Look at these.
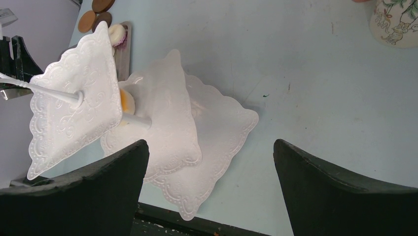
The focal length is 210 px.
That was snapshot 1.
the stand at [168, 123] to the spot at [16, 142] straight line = 71.0 centimetres
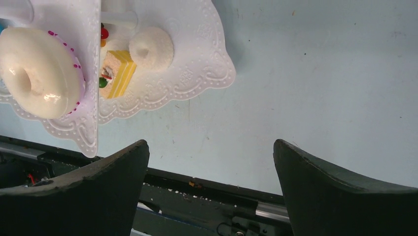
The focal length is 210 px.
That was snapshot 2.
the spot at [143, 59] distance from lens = 26.6 centimetres
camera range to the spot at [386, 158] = 24.0 centimetres
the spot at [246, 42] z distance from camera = 25.0 centimetres
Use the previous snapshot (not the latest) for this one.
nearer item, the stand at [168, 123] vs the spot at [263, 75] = The stand at [168, 123]
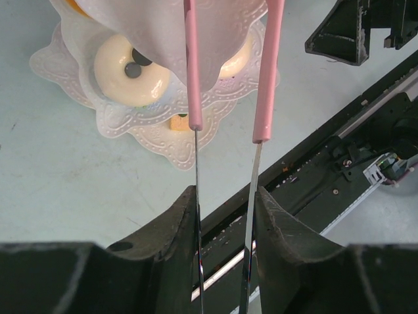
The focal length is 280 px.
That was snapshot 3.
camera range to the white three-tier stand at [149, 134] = 41.2 centimetres
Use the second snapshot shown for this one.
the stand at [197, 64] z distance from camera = 27.2 centimetres
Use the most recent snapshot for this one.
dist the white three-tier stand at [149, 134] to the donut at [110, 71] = 15.3 centimetres
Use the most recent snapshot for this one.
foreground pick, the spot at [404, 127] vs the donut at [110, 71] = The donut at [110, 71]
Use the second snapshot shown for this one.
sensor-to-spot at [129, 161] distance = 11.5 centimetres
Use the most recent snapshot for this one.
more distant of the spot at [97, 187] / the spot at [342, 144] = The spot at [342, 144]
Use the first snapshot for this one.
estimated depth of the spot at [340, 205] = 7.1 centimetres
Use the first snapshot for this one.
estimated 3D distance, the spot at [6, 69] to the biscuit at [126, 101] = 26.2 centimetres
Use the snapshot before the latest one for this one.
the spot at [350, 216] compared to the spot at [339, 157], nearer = The spot at [350, 216]
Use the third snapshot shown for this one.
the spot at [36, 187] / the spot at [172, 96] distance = 24.7 centimetres
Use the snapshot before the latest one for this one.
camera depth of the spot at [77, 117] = 18.0 centimetres
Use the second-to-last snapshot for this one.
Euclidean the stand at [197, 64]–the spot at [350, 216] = 23.7 centimetres
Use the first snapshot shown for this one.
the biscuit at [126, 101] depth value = 35.5 centimetres
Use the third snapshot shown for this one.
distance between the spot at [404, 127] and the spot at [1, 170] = 55.7 centimetres
